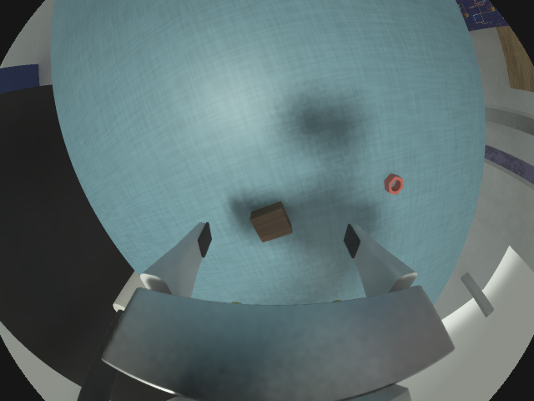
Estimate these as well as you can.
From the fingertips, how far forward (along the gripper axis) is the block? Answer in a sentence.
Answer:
The along-axis distance from the fingertips to the block works out to 0.033 meters.
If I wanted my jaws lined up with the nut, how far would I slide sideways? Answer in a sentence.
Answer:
The left/right gap between the gripper fingers and the nut measures 0.109 meters right.
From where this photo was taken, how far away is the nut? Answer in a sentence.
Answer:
From the viewpoint of this photo, the nut is 0.140 meters away.
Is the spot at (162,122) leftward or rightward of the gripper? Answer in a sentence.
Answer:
Measured against the claw, the spot at (162,122) lies left.
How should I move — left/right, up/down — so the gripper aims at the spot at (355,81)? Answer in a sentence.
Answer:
The sideways and vertical offset from the gripper's axis to the spot at (355,81) is 0.058 meters right and 0.100 meters up.
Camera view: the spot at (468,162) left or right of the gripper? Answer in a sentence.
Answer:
The side of the gripper that the spot at (468,162) is on is the right.
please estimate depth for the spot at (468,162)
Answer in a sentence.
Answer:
In this image, the depth of the spot at (468,162) is roughly 0.123 meters.
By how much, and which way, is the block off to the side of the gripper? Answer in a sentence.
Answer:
Measured left/right from the fingertips, the block sits 0.005 meters left.
